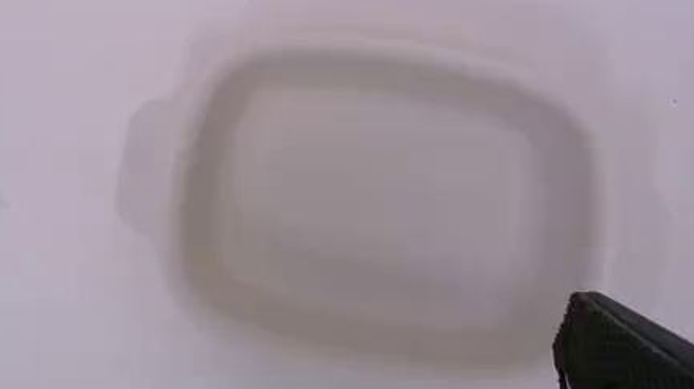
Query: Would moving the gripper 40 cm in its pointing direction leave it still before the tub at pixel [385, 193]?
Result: no
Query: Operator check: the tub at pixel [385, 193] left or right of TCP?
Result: Confirmed: right.
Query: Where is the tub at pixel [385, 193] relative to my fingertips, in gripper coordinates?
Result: Move the gripper 6.1 cm to the right, 10.3 cm down and 19.1 cm forward.
